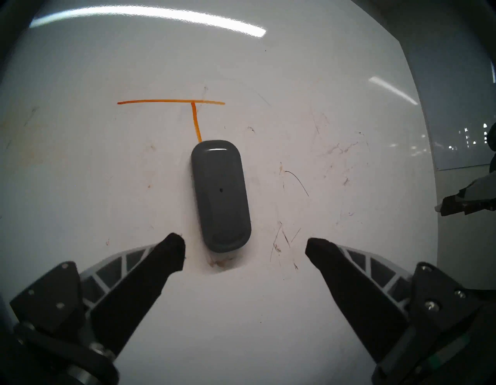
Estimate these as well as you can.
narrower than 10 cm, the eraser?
yes
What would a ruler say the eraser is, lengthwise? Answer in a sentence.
The actual length of the eraser is close to 12.6 cm.
